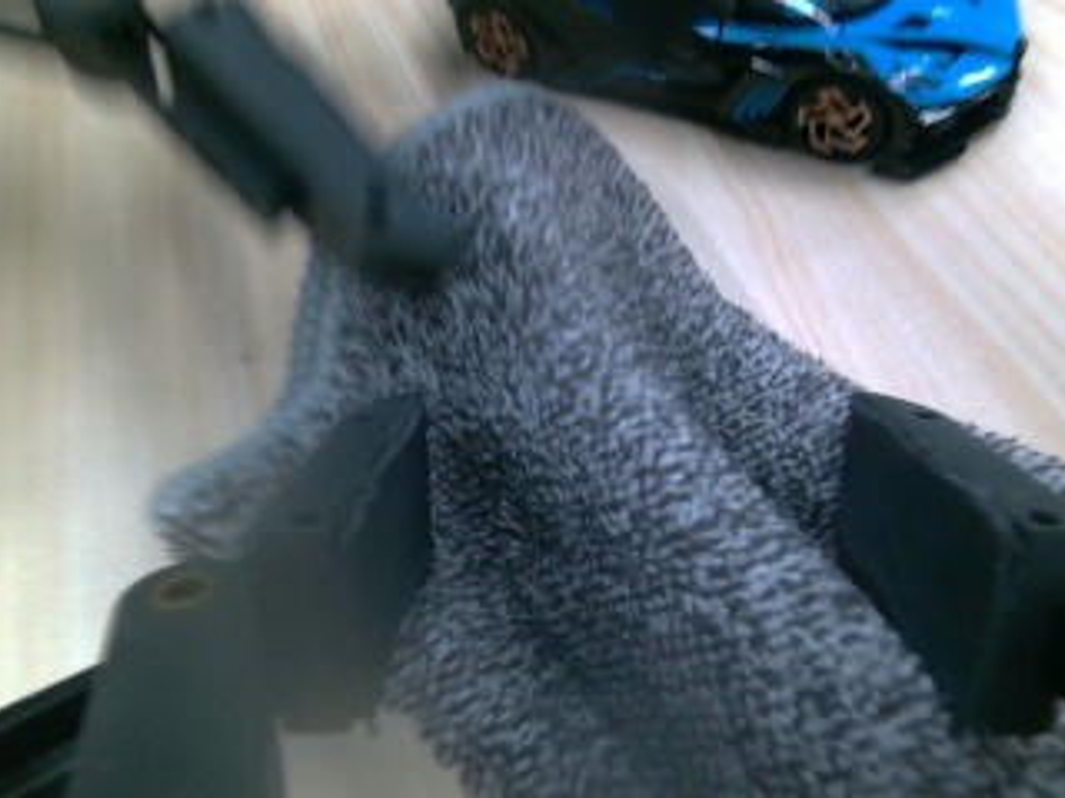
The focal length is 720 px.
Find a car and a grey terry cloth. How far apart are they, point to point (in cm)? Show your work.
Car: pixel (870, 81), depth ≈ 15.0 cm
Grey terry cloth: pixel (647, 653), depth ≈ 7.9 cm
Difference in the image plane ≈ 10.9 cm
Depth difference = 15.0 − 7.9 = 7.1 cm
Straight-line distance = √(difference in the image plane² + depth difference²) = √(10.9² + 7.1²) = 13.0 cm
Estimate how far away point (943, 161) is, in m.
0.164
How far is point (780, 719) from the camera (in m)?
0.071
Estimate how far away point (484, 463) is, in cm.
9.6
